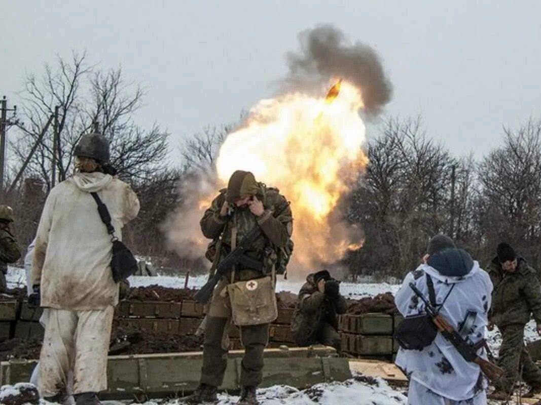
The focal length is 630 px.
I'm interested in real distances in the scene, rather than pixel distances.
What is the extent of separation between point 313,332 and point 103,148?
5.57 m

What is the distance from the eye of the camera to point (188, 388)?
240 inches

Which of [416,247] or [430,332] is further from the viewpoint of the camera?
[416,247]

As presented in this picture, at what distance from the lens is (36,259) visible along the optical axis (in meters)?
5.19

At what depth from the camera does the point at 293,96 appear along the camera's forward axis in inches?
754

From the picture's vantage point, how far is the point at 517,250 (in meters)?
37.2

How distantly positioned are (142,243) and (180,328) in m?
21.7

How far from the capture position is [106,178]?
5.18 metres

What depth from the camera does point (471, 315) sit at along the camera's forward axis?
456cm

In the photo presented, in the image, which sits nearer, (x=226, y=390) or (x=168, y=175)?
(x=226, y=390)

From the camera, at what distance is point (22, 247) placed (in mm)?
26697

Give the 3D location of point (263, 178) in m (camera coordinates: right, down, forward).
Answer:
(-0.22, -0.74, 19.78)

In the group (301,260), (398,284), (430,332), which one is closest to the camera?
(430,332)

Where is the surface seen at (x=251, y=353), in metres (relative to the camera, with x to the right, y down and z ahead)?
(-0.17, 1.32, 5.52)

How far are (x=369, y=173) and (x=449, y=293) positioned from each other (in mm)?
39567

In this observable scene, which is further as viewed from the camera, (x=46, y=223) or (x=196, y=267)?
(x=196, y=267)

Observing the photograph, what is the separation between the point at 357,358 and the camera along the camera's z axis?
9.77 meters

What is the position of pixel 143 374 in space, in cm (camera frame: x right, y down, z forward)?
(-121, 164, 599)

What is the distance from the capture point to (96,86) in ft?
100

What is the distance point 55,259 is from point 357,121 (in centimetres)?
1568

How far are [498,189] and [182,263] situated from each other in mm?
22195

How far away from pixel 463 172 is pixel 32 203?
107ft

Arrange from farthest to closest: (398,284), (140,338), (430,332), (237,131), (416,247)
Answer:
(416,247) > (398,284) > (237,131) > (140,338) > (430,332)
